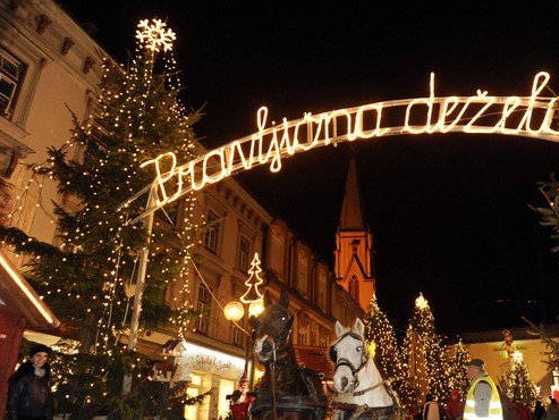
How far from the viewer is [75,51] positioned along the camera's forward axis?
16.0 m

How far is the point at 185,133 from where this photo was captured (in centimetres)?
1229

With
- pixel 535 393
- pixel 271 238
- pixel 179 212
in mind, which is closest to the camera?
pixel 179 212

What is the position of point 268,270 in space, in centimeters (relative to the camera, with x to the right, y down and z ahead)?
(-65, 344, 2706)

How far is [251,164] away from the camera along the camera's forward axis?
10.3 meters

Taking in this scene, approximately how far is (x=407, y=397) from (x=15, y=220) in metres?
29.6

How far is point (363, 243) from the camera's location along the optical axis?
5685 centimetres

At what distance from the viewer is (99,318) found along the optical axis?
10483mm

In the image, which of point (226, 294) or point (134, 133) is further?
point (226, 294)

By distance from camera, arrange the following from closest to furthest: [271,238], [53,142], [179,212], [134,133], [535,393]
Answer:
1. [134,133]
2. [53,142]
3. [179,212]
4. [271,238]
5. [535,393]

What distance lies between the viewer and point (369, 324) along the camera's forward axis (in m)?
35.0

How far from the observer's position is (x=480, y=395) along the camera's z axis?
6639 millimetres

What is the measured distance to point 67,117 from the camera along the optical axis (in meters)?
15.5

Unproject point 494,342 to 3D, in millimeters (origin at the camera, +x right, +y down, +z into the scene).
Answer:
(29111, 17882, 65617)

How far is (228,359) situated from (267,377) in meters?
17.0

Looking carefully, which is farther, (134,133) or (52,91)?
(52,91)

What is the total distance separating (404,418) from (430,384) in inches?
1559

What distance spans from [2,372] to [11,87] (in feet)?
31.7

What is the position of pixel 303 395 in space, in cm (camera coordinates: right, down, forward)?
(35, 275, 710)

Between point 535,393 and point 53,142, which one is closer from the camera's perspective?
point 53,142

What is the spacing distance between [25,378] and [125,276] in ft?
13.5

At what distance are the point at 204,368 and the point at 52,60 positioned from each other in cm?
1365

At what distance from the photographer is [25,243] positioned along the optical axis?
10.3 m
